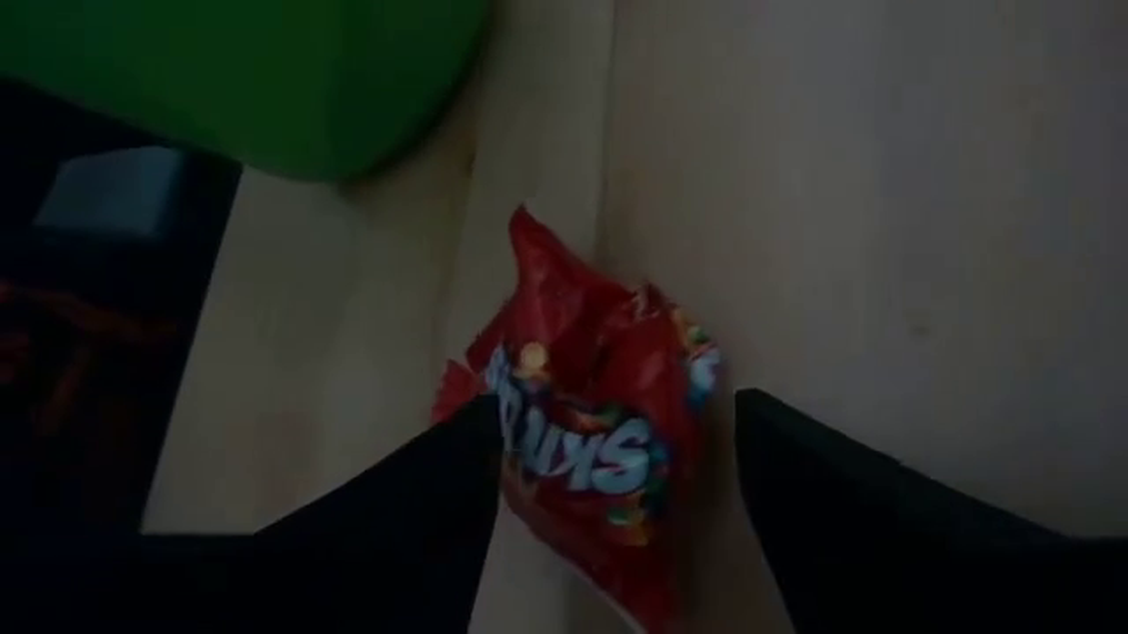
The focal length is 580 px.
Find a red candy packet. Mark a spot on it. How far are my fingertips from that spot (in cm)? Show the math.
Where the fingertips would meet: pixel (624, 417), depth ~ 10.9 cm
Red candy packet: pixel (593, 360), depth ~ 10.2 cm
Ahead = object depth - fingertip depth = 10.2 - 10.9 = -0.7 cm
Right of the fingertips ~ -0.6 cm
Down from the fingertips ~ -1.1 cm
Total distance = sqrt(ahead**2 + right**2 + down**2) = sqrt((-0.7)**2 + (-0.6)**2 + (-1.1)**2) = 1.4 cm
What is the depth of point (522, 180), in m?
0.15
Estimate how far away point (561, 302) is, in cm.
10.3
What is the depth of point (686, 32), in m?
0.14
